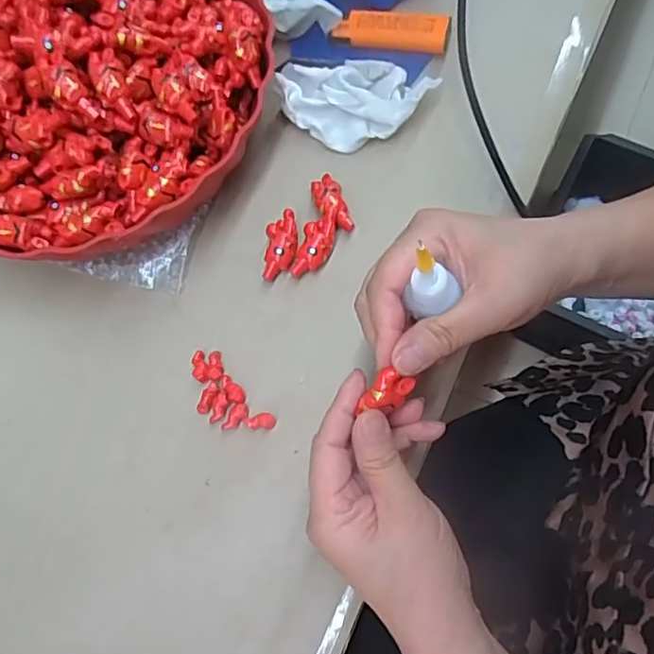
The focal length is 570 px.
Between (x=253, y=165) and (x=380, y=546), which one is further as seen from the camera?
(x=253, y=165)

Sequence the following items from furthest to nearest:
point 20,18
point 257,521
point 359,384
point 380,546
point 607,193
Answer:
point 607,193
point 20,18
point 257,521
point 359,384
point 380,546

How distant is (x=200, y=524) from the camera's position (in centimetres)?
30.7

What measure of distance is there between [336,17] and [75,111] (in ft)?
0.599

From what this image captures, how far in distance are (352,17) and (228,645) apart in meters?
0.396

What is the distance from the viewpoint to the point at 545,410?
387mm

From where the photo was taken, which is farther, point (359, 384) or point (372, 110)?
point (372, 110)

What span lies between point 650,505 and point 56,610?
0.296 metres

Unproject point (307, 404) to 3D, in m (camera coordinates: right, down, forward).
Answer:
(-0.010, 0.046, 0.323)

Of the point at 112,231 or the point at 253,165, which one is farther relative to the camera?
the point at 253,165

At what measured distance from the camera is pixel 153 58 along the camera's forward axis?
1.162 feet

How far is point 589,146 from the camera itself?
1.043 meters

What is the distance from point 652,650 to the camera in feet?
0.638

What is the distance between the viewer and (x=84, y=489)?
0.319 meters

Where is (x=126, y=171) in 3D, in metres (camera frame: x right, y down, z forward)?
(-0.111, -0.084, 0.339)

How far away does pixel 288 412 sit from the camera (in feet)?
1.061

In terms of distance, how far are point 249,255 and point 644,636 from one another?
0.283 m

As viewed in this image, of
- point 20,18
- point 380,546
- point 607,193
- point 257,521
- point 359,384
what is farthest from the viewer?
point 607,193

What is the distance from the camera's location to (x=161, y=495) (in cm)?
31.4

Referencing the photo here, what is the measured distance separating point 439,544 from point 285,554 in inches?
3.58

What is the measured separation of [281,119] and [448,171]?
0.117m

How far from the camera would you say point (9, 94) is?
0.333m

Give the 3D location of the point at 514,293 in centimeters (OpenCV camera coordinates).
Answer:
(8.6, -1.4, 25.9)
